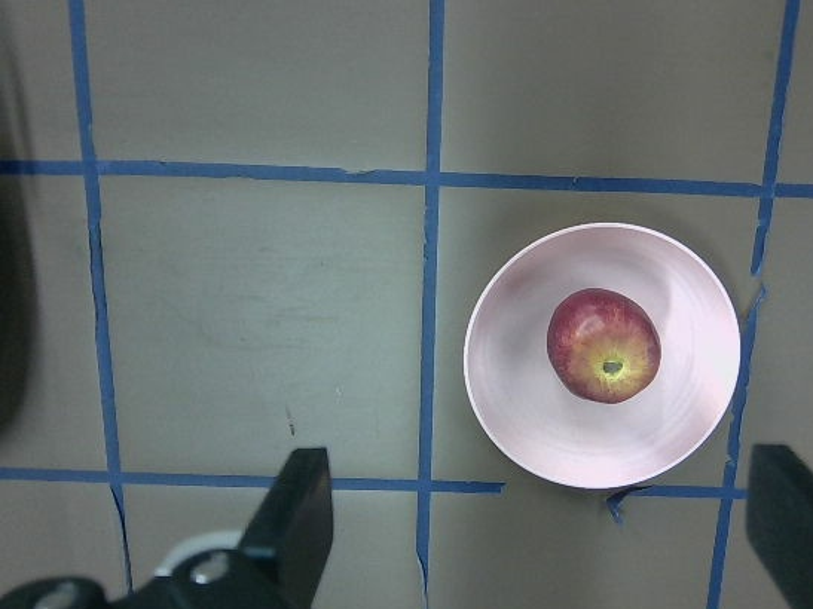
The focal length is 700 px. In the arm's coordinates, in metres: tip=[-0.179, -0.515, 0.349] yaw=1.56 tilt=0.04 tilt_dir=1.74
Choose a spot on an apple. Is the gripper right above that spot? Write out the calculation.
Apple: at (602, 337)
Spot straight below the gripper: (496, 253)
Gap right in the picture: about 0.064 m
Gap up in the picture: about -0.044 m
Picture right, in the arm's axes = (cos(yaw), sin(yaw)) = (cos(1.56), sin(1.56)) = (0.011, 1.000)
Picture up, in the arm's axes = (-sin(yaw), cos(yaw)) = (-1.000, 0.011)
Move = gap right * picture right + gap up * picture up = 0.064 * (0.011, 1.000) + (-0.044) * (-1.000, 0.011) = (0.045, 0.064) m
New position = tip + move = (-0.179, -0.515) + (0.045, 0.064) = (-0.134, -0.451) m
Length of the move = sqrt(0.045^2 + 0.064^2) = 0.078 m
Lined up (within 0.02 m)? 0.078 >= 0.02, so no
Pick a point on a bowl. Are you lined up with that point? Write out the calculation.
Bowl: at (575, 441)
Spot straight below the gripper: (496, 253)
Gap right in the picture: about 0.058 m
Gap up in the picture: about -0.142 m
Picture right, in the arm's axes = (cos(yaw), sin(yaw)) = (cos(1.56), sin(1.56)) = (0.011, 1.000)
Picture up, in the arm's axes = (-sin(yaw), cos(yaw)) = (-1.000, 0.011)
Move = gap right * picture right + gap up * picture up = 0.058 * (0.011, 1.000) + (-0.142) * (-1.000, 0.011) = (0.143, 0.056) m
New position = tip + move = (-0.179, -0.515) + (0.143, 0.056) = (-0.036, -0.459) m
Length of the move = sqrt(0.143^2 + 0.056^2) = 0.154 m
Lined up (within 0.02 m)? 0.154 >= 0.02, so no
